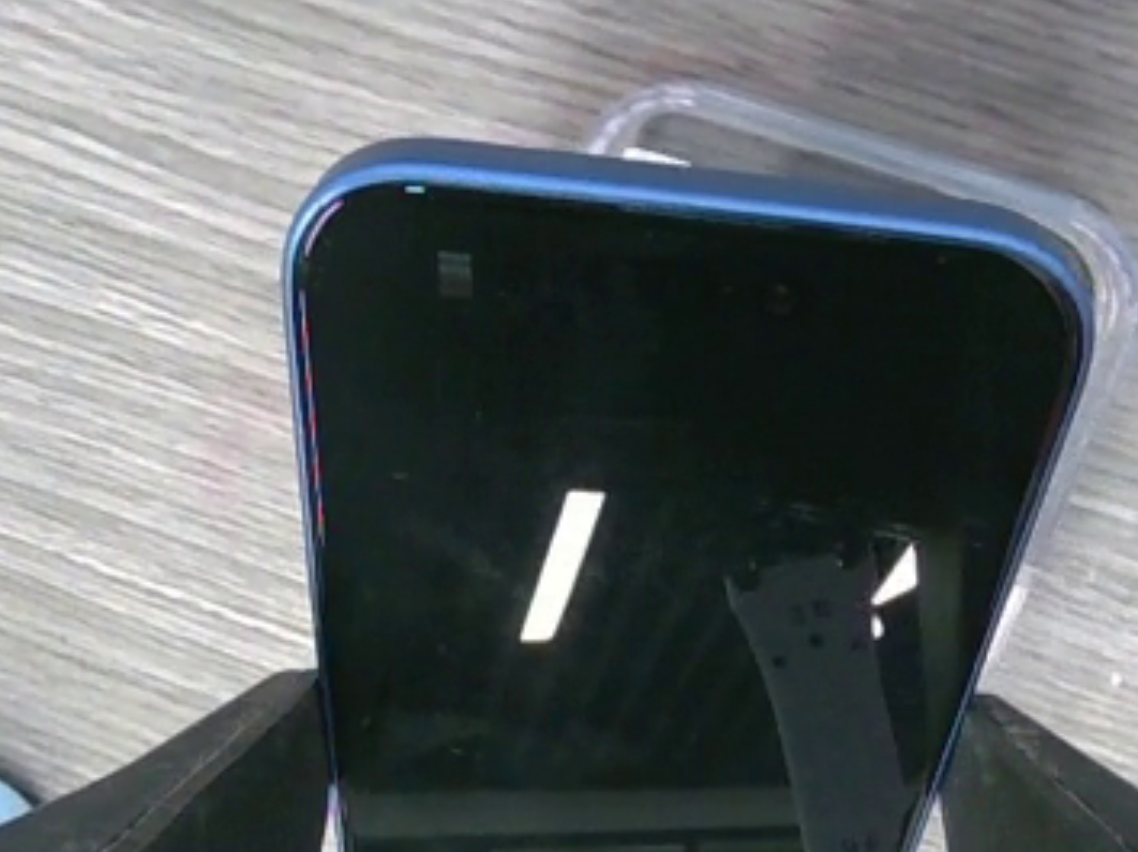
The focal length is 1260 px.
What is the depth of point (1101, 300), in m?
0.166
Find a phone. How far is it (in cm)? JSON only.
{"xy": [686, 448], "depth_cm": 12.1}
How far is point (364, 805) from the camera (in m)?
0.149
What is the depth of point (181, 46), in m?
0.180
